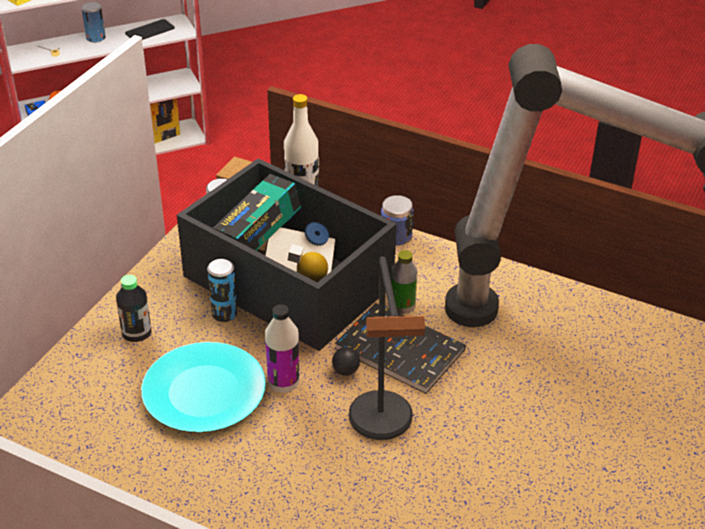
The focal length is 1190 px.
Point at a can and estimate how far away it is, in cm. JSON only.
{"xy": [222, 290], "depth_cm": 242.3}
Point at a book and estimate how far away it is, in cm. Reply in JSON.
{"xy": [404, 353], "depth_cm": 239.6}
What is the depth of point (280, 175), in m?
2.604
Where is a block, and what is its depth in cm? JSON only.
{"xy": [295, 254], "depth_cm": 243.5}
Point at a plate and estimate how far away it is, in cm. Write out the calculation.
Location: (203, 386)
Opposite edges: (142, 386), (264, 386)
Size in the image = 264 - 142 = 122 px
Actual size ≈ 23.9 cm
Distance from the camera = focal length · actual size / size in the image = 1190 · 23.9 / 122 = 233.1 cm
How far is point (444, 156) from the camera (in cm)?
282.7
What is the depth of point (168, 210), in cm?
404.7
